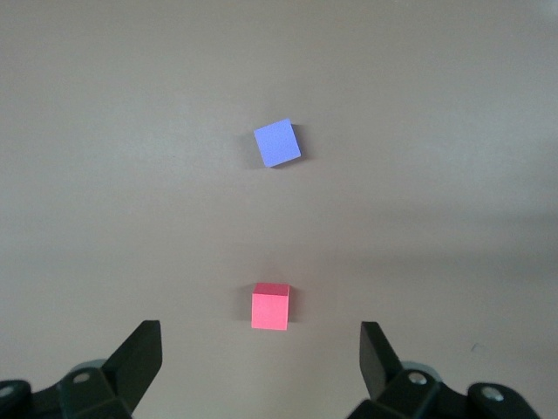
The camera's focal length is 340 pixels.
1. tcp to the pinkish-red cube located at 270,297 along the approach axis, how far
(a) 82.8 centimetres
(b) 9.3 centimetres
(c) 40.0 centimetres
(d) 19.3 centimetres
(c)
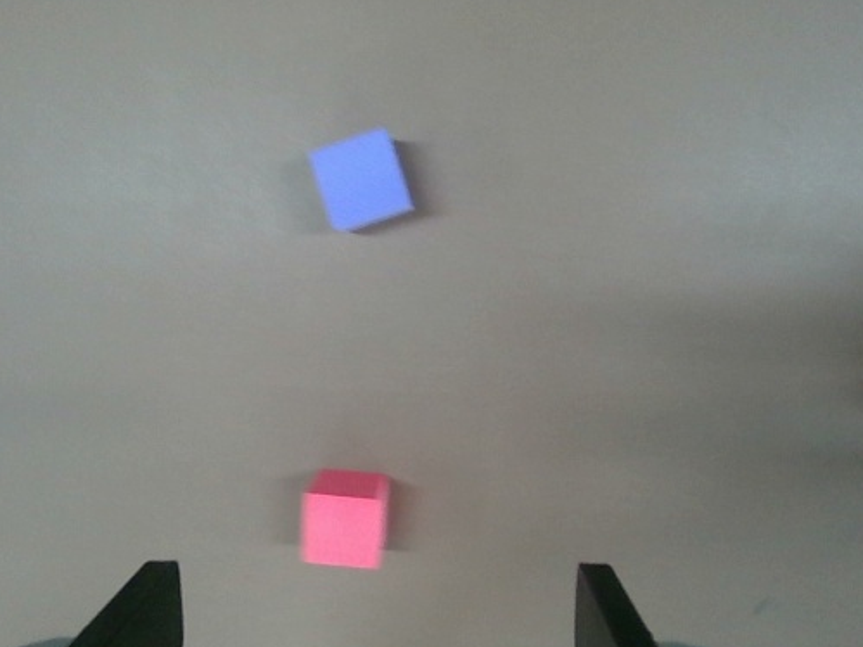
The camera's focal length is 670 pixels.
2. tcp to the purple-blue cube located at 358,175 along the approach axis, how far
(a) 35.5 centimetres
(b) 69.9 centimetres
(a)
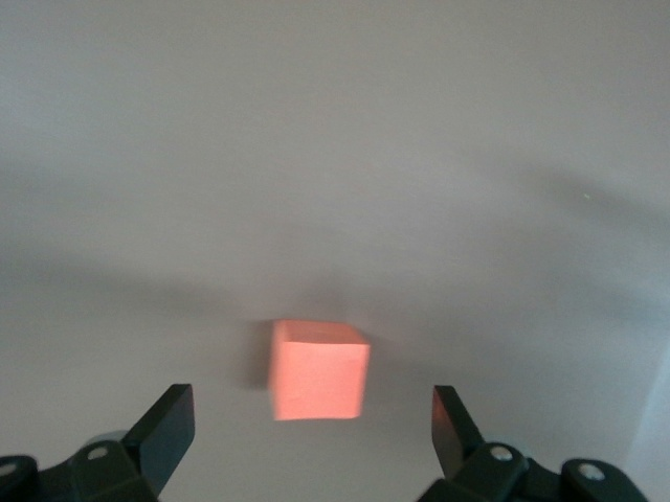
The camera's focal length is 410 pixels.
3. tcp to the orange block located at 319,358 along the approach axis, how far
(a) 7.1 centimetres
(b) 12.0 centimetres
(b)
